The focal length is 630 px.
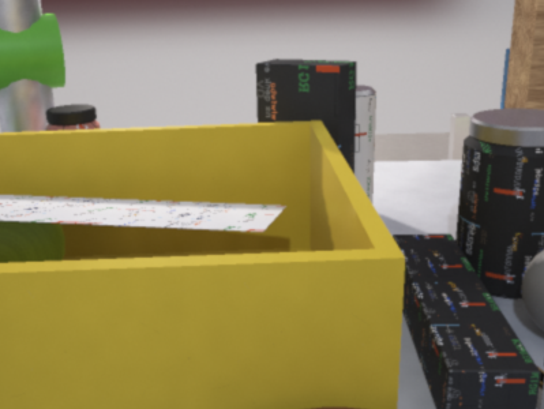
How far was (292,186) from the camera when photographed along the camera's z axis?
56.6 centimetres

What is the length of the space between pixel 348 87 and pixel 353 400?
32.8 centimetres

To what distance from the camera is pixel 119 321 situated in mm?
279

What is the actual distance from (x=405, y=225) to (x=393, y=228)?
1.5 cm

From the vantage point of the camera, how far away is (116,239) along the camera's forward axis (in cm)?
57.4

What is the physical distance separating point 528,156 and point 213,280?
0.910ft

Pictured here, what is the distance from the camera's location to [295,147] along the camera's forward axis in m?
0.555

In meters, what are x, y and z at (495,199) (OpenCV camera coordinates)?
(0.164, -0.004, 0.467)

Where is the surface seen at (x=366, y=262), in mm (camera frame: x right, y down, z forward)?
(41, 25, 275)

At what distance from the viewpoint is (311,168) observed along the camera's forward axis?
1.806 feet

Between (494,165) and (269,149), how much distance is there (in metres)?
0.189

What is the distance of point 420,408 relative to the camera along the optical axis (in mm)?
367

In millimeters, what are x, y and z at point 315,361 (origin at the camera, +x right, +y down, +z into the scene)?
(20, 73, 291)

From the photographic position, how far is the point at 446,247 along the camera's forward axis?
48.8 cm

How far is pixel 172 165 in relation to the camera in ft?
1.819

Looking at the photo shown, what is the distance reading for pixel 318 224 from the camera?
51.3cm
